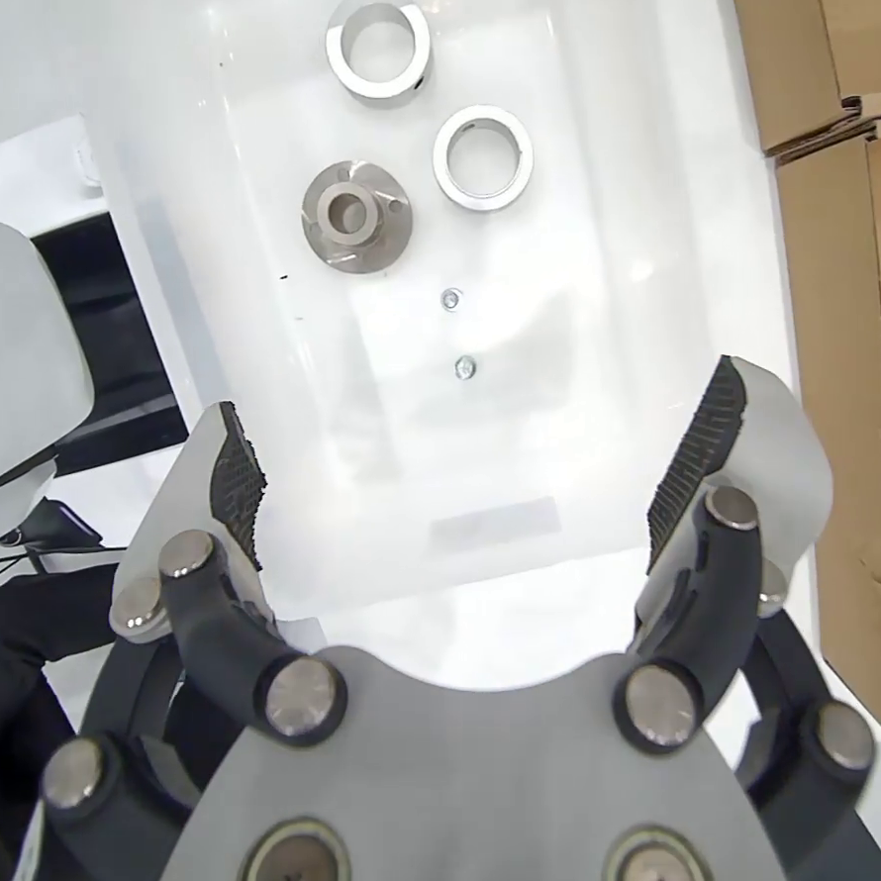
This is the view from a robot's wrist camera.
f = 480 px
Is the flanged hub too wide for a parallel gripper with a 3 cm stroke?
Yep
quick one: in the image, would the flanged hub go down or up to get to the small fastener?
Down
